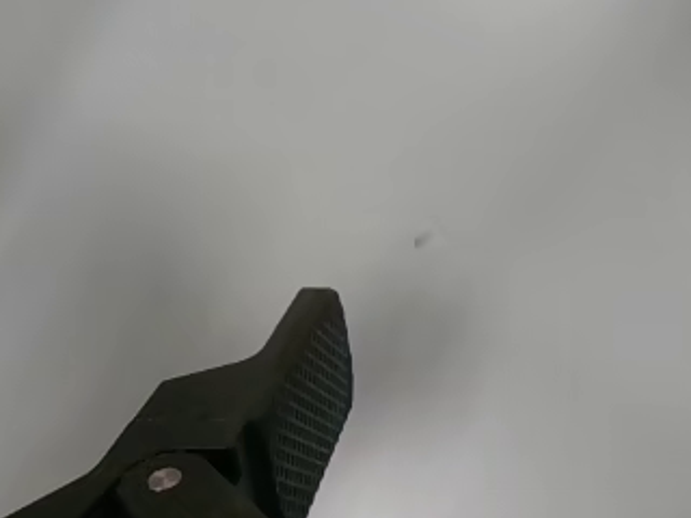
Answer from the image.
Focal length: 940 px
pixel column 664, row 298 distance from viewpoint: 43.9 centimetres
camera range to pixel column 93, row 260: 42.2 centimetres
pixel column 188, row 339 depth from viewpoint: 42.2 centimetres
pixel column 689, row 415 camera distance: 43.8 centimetres
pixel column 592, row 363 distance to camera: 43.4 centimetres
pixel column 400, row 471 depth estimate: 42.2 centimetres
